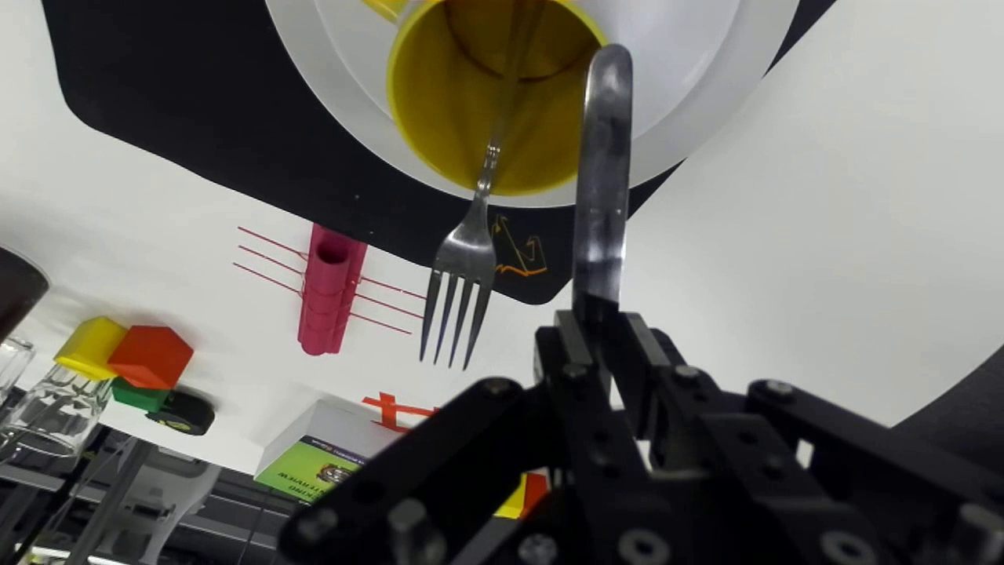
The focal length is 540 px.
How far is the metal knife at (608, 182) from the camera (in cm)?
15.9
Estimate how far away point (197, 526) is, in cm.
286.3
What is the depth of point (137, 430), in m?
0.85
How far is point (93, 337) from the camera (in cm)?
58.1
